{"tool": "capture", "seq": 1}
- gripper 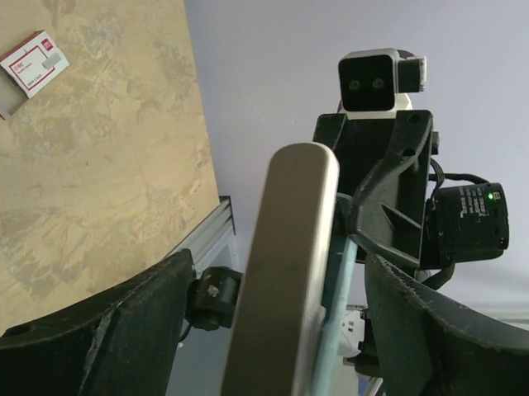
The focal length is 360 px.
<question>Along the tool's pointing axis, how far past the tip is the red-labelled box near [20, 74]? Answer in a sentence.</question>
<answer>The forward offset of the red-labelled box near [20, 74] from the gripper's fingertips along the tool axis is 24.2 centimetres.</answer>
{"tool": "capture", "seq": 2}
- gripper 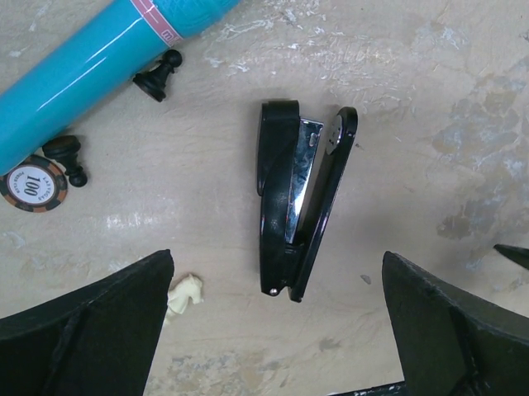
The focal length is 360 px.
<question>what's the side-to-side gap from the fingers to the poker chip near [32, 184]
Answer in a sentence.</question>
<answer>Relative to the jaws, the side-to-side position of the poker chip near [32, 184] is 16.6 centimetres left.</answer>
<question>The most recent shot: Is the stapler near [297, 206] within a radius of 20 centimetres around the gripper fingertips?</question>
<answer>Yes</answer>
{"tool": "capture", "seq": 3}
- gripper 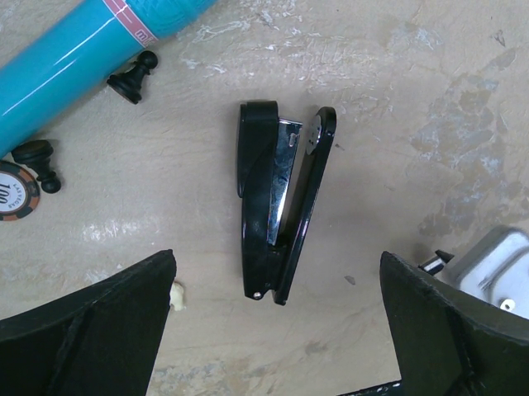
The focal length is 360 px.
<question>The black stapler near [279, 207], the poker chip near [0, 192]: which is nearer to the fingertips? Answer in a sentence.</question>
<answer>Of the black stapler near [279, 207] and the poker chip near [0, 192], the one closer to the gripper's fingertips is the black stapler.</answer>
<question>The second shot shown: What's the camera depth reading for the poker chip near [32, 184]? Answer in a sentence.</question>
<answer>The z-distance from the camera to the poker chip near [32, 184] is 23.2 centimetres.</answer>
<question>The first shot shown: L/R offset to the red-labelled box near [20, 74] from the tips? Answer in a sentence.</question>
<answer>The lateral move that lines the hand up with the red-labelled box near [20, 74] is 26.2 centimetres left.</answer>
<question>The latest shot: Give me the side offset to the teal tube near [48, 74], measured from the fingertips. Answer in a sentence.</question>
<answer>The side offset from the fingertips to the teal tube near [48, 74] works out to 12.2 centimetres left.</answer>
